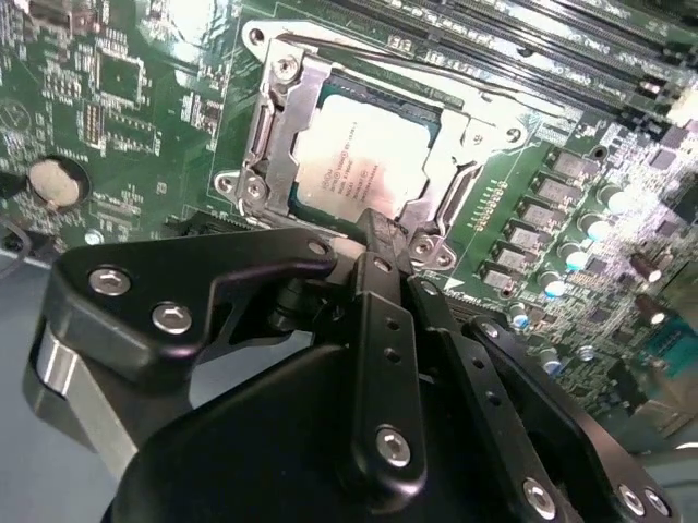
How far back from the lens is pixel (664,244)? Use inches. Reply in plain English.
The camera sees pixel (664,244) at a depth of 6.8 inches.
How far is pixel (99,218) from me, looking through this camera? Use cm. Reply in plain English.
From where the picture was taken, pixel (99,218) is about 18.9 centimetres away.
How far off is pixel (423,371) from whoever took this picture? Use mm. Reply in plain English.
From where the picture was taken, pixel (423,371) is about 105 millimetres away.
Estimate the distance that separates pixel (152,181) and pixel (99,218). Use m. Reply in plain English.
The real-world distance between pixel (152,181) and pixel (99,218) is approximately 0.034 metres.
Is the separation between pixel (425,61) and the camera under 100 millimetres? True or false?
false
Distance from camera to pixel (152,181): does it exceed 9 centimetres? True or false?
true
